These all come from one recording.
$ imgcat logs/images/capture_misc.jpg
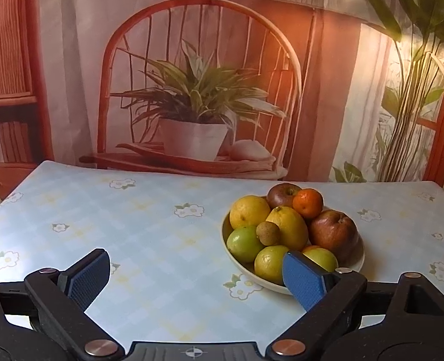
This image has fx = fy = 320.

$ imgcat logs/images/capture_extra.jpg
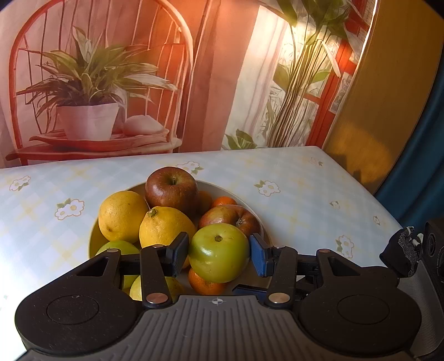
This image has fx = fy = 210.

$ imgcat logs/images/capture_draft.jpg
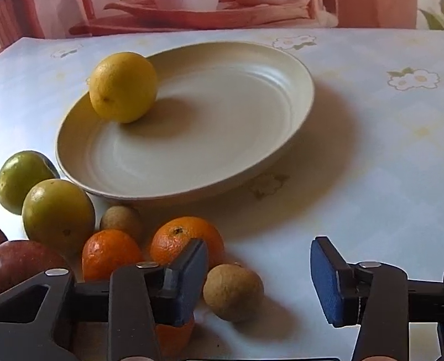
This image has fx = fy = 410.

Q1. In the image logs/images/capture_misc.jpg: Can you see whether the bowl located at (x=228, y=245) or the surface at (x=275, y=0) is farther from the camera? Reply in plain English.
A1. I'd go with the surface at (x=275, y=0).

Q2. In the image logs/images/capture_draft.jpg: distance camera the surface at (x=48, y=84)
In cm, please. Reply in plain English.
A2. The depth is 45.7 centimeters.

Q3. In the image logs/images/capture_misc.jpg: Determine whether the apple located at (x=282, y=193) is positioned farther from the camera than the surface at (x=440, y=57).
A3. nope

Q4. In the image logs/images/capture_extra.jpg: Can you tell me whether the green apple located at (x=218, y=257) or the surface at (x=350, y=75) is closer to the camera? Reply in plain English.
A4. It looks like the green apple located at (x=218, y=257) is nearer.

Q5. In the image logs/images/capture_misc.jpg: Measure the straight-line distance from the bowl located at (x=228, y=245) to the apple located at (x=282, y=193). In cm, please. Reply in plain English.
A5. It's about 9.9 centimeters.

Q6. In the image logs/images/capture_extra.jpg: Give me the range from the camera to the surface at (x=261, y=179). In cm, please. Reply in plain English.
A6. It's about 31.9 centimeters away.

